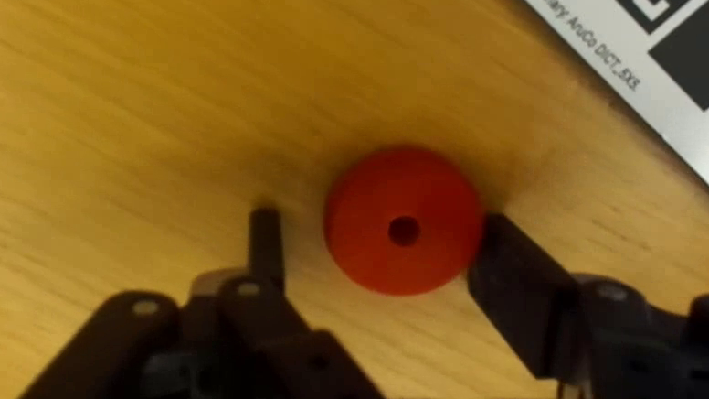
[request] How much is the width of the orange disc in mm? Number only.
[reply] 35
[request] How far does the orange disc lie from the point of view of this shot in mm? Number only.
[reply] 152
